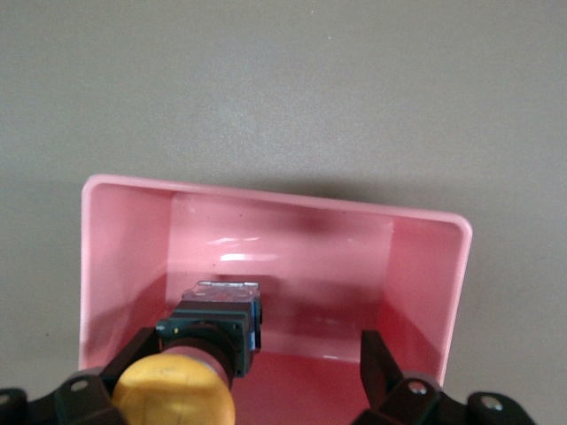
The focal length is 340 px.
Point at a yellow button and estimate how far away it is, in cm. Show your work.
Location: (177, 395)
Opposite edges: (115, 388), (228, 388)
Span in pixels = 228 - 115 = 113 px
Actual span ≈ 3.4 cm
Depth = focal length × actual span / span in pixels = 340 × 3.4 / 113 = 10.2 cm
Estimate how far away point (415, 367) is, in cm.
16.2
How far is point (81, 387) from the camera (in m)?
0.10
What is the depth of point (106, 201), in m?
0.13
